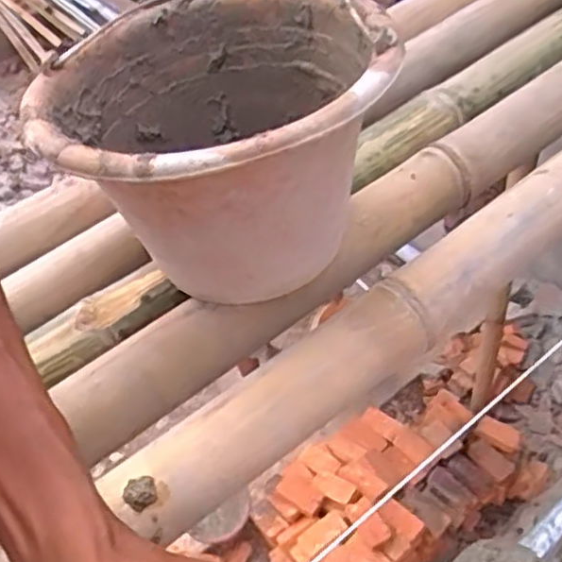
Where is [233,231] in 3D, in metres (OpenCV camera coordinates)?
(-0.030, -0.032, 0.440)

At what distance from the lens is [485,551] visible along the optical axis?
40.4 cm

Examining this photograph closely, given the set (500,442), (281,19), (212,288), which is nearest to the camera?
(212,288)

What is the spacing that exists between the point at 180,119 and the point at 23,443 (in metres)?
0.330

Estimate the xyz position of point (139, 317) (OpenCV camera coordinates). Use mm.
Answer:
(-112, 29, 540)

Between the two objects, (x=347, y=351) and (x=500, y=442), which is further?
(x=500, y=442)

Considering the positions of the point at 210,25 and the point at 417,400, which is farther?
the point at 417,400

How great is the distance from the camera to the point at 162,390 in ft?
1.661

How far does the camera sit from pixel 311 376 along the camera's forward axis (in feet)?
1.560

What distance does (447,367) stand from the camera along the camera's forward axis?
2742mm

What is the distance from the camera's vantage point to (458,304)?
0.519m

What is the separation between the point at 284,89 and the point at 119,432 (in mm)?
296

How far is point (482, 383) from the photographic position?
2.670 m

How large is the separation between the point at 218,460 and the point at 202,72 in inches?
12.31

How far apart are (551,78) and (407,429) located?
1.890 m

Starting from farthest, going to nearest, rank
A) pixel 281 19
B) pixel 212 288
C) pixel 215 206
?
1. pixel 281 19
2. pixel 212 288
3. pixel 215 206

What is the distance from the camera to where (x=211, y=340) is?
51.8 cm

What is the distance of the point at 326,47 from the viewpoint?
51.8 centimetres

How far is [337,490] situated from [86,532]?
2015mm

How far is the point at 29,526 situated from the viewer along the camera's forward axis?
0.298m

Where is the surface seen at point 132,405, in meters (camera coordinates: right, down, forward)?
(-0.107, 0.090, 0.497)

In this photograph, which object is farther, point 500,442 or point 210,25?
point 500,442

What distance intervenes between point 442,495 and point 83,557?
2096 millimetres
